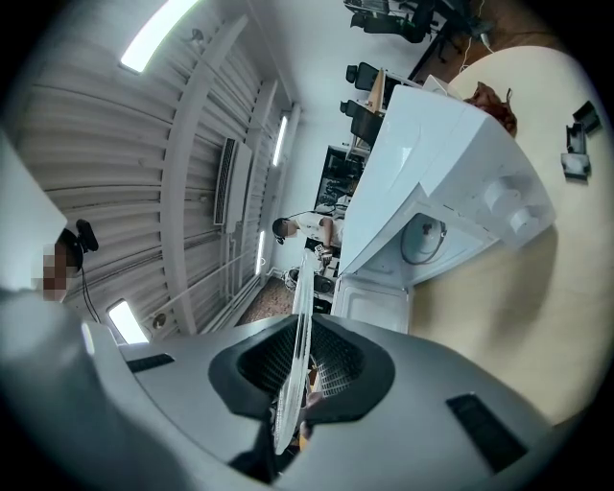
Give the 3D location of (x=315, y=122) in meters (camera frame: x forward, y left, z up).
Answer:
(3.481, -0.334, 3.515)

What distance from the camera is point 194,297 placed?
2.177 m

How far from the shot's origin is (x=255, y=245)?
4.258 m

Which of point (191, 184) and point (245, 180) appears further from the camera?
point (245, 180)

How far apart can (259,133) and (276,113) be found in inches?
46.52

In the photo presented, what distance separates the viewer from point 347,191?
391.6 cm

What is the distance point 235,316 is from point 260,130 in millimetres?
4251

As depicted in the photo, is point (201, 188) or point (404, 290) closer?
point (404, 290)

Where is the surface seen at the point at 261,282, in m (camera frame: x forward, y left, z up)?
(4.516, 1.373, -1.283)

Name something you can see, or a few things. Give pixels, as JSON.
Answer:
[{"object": "microwave", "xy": [443, 178]}, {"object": "plate", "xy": [295, 355]}]

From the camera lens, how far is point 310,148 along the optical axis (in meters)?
3.760

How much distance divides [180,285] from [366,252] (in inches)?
91.05

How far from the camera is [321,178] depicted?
13.036ft

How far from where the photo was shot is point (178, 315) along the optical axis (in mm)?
1738

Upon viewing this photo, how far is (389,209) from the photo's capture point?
0.195 meters

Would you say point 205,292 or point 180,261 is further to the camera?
point 205,292

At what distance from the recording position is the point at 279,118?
311.9cm

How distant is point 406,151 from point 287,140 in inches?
168.64
